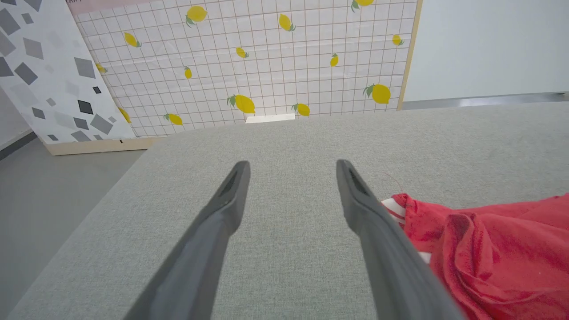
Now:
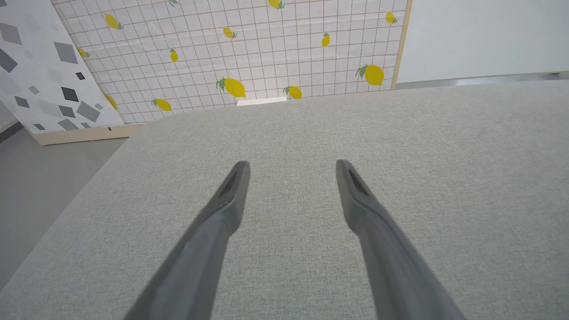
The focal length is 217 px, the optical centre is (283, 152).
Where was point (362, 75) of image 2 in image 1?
[369, 94]
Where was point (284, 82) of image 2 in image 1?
[293, 99]
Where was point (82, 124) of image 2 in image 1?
[95, 136]
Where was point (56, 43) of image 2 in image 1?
[76, 59]
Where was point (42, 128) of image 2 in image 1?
[56, 138]
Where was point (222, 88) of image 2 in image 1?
[232, 104]
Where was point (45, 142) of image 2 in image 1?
[57, 152]
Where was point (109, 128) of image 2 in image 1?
[121, 140]
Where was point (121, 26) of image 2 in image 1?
[139, 44]
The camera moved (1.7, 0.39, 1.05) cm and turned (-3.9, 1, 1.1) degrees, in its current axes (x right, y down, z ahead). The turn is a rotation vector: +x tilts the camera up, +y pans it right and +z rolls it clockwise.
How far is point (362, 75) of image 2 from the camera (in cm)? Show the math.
Same point in image 1: (369, 94)
Lens distortion: small
Corrected for the turn = (369, 94) rotated by (3.9, -1, -1.1) degrees = (365, 77)
Parallax in x = 365 - 362 = 3 px, too small to triangulate
Estimated depth ≈ 91.6 cm
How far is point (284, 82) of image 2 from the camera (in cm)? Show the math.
Same point in image 1: (293, 99)
Lens distortion: small
Corrected for the turn = (293, 99) rotated by (3.9, -1, -1.1) degrees = (288, 83)
Parallax in x = 288 - 284 = 4 px, too small to triangulate
Estimated depth ≈ 92.9 cm
